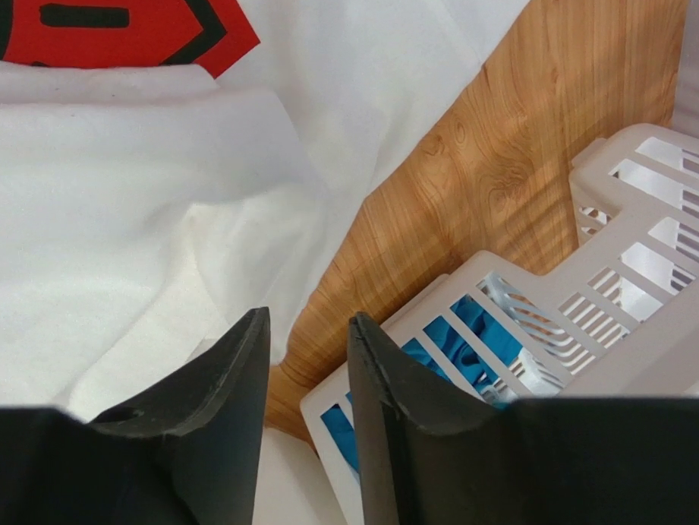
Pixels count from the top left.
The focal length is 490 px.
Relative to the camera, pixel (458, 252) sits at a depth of 33cm.
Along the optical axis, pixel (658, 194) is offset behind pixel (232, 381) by 20cm.
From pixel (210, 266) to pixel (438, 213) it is 15cm.
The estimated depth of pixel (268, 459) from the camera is 30cm.
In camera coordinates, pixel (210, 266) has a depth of 20cm.
